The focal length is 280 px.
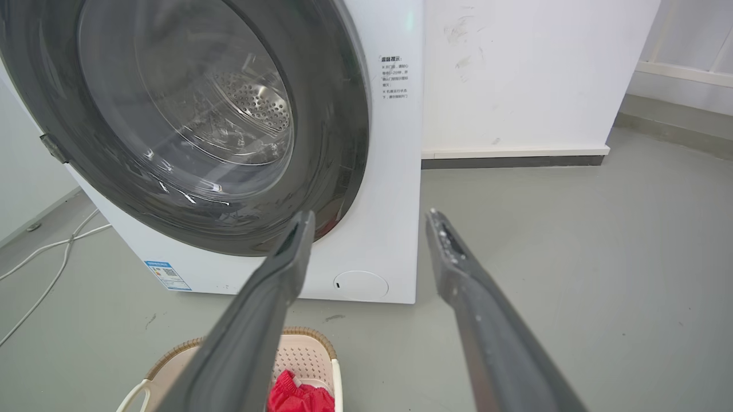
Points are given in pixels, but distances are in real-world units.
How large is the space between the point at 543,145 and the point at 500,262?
51.7 centimetres

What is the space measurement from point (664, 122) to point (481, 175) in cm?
86.7

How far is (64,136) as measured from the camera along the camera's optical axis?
0.400 meters

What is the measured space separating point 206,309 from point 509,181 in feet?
3.323

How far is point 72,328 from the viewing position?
68.7cm

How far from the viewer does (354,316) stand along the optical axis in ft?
2.108

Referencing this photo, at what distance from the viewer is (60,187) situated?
1.103 metres

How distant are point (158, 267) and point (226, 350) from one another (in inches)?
29.65

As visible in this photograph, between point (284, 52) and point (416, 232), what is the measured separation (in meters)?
0.325

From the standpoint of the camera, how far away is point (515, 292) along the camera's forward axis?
646mm

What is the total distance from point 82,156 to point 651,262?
119.6 centimetres

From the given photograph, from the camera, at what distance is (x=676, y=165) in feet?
3.103

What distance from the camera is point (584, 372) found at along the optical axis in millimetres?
498

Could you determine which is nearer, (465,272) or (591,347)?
(465,272)

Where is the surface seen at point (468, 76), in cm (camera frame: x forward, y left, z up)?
(87.4, -32.5, 39.3)

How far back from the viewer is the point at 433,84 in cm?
90.7

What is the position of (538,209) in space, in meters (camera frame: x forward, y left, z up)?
(0.859, -0.537, -0.022)

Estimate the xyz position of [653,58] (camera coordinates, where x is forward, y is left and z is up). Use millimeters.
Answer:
(1123, -1230, 613)

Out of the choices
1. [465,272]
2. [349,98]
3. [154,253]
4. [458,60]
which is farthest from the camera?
[458,60]

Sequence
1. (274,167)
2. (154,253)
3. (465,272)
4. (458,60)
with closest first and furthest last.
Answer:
(465,272)
(274,167)
(154,253)
(458,60)

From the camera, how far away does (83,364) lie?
1.996ft

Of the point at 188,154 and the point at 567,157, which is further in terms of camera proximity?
the point at 567,157

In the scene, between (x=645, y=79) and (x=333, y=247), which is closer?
(x=333, y=247)
